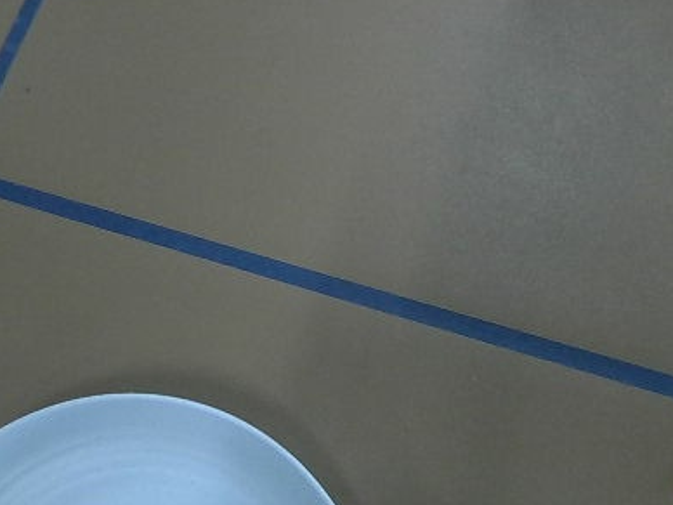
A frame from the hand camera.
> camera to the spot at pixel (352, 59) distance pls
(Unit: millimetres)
434 millimetres.
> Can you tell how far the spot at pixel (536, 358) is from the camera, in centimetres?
37.7 centimetres.
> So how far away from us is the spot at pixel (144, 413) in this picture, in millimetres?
366 millimetres.
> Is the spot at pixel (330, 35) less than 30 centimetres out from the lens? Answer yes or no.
No.
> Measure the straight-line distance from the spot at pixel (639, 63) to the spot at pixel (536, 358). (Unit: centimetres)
16.6 centimetres.
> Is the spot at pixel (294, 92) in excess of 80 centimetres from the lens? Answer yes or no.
No.
